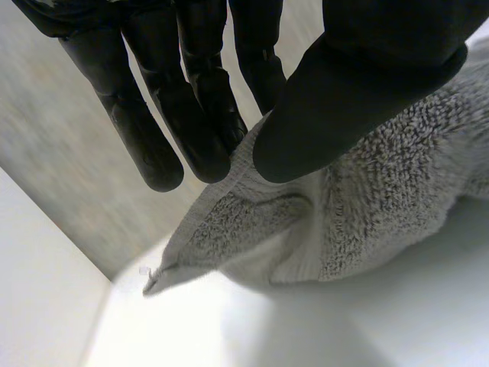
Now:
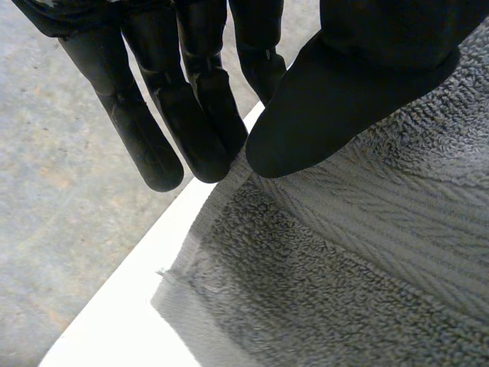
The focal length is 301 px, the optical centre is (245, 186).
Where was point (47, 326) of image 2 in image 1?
[129, 252]
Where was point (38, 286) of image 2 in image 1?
[132, 224]
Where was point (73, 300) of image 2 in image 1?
[149, 240]
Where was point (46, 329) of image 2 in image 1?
[128, 254]
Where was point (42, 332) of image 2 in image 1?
[125, 255]
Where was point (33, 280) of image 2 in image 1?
[130, 219]
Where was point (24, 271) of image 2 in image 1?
[126, 212]
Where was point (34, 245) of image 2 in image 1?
[137, 197]
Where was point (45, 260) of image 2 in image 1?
[140, 209]
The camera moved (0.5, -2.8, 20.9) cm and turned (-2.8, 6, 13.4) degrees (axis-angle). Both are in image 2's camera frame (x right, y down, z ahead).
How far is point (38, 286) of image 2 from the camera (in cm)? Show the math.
In image 1: (132, 224)
Lens distortion: small
Corrected for the turn = (132, 224) rotated by (2.8, -6, -13.4) degrees = (107, 240)
Disparity in x = 107 - 38 = 69 px
Pixels from centre = 107 - 245 = -138 px
Depth = (focal length × move right - pixels from centre × move ahead) / disparity = (301 × 0.5 - (-138) × 20.9) / 69 = (150.5 - (-2884.2)) / 69 = 3034.7 / 69 = 44.0 cm
